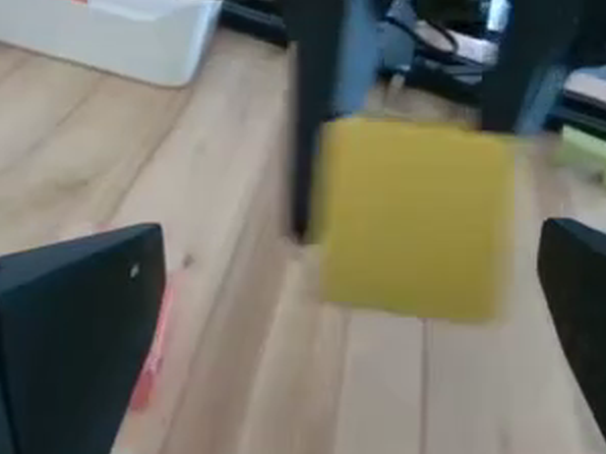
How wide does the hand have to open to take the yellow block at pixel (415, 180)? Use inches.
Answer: Around 1.2 inches, I'd say.
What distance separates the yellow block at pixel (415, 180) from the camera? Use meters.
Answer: Its depth is about 0.101 meters.
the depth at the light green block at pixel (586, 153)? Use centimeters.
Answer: Depth: 60.1 centimeters.
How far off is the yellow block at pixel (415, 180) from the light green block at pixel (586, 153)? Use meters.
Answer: About 0.559 meters.
